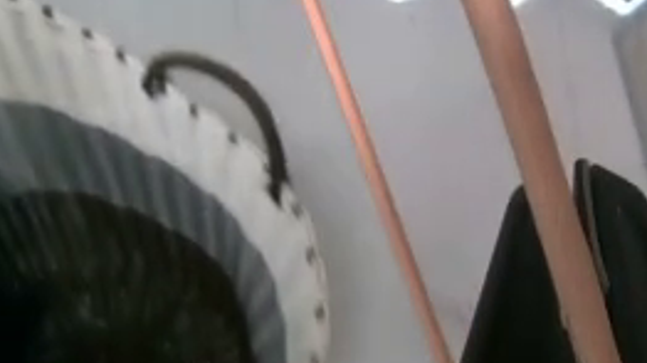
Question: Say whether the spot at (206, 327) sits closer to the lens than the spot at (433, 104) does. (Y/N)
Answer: Y.

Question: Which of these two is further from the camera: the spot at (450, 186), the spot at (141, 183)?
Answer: spot at (450, 186)

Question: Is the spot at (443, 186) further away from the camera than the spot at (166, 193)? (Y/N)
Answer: Y.

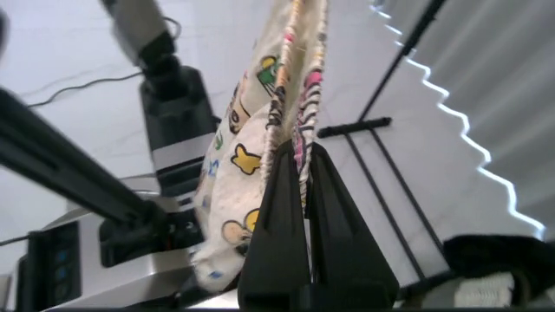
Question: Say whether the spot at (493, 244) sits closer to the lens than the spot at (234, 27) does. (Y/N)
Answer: Y.

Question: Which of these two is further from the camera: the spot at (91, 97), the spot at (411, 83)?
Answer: spot at (411, 83)

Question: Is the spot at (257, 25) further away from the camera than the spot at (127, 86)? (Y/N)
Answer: Y.

